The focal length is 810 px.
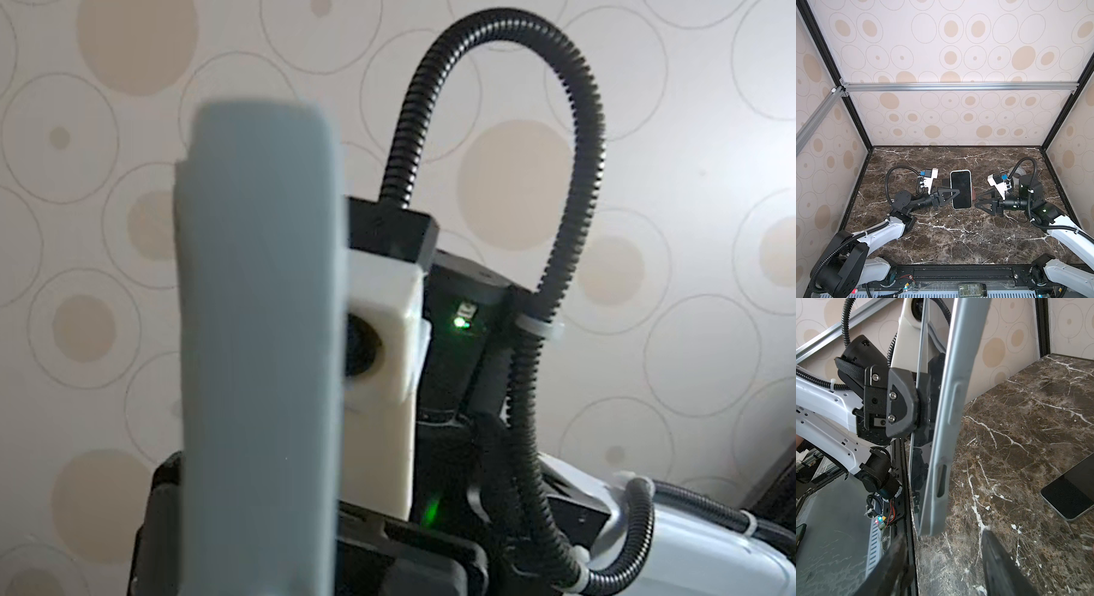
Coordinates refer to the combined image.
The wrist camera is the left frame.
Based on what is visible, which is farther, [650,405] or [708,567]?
[650,405]

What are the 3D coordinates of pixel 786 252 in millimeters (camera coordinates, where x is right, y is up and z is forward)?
(329, 32, 808)

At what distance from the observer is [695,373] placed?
79.9cm

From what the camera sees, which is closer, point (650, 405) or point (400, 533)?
point (400, 533)

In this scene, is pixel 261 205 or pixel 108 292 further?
pixel 108 292

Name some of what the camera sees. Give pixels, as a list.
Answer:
- phone case [254,534]

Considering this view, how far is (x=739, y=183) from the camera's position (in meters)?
0.796

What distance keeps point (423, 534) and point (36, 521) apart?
1.903 ft

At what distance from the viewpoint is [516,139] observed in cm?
75.4

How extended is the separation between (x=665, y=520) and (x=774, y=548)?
0.344 ft

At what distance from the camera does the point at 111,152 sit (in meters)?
0.686

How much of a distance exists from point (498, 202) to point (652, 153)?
0.138 metres

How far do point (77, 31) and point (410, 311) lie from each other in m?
0.600

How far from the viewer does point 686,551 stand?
1.405 ft

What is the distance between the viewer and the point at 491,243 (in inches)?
29.74

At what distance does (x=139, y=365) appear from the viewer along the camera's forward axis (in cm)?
70.0

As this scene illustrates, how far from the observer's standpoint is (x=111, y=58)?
0.683m

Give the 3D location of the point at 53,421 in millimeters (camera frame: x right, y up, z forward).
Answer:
(-315, -105, 686)
